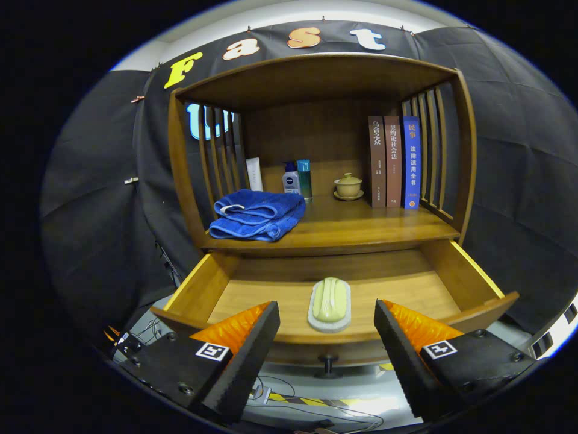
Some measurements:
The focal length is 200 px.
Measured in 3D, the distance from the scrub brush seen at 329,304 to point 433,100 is 57.4 cm.
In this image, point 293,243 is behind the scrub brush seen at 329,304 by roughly 5.2 cm.
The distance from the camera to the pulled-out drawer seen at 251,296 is 38.9 cm.
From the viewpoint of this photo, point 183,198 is 34.9 cm away.
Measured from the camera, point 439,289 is 28.0 cm away.
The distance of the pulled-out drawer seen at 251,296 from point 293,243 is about 16.8 cm.
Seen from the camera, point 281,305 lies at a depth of 35.6 cm.
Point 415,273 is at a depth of 34.7 cm.
